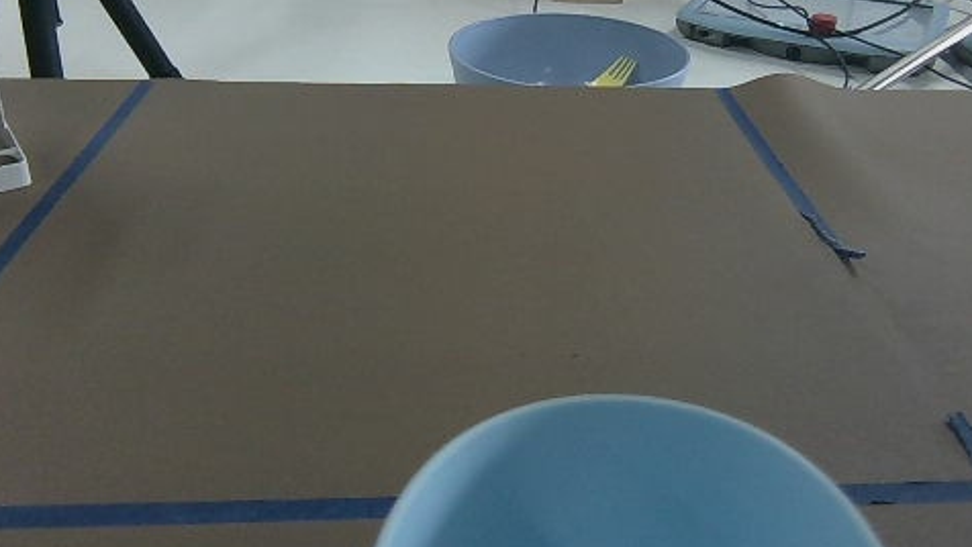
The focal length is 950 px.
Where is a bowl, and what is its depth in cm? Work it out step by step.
Pixel: (538, 47)
Endpoints: (450, 47), (687, 51)
Size in the image = sqrt((687 - 450)**2 + (51 - 47)**2) = 237 px
Physical size ~ 19.6 cm
Depth = focal length * physical size / size in the image = 950 * 19.6 / 237 = 78.6 cm
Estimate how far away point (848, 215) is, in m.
0.517
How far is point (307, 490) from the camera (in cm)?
32.0
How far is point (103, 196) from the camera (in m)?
0.496
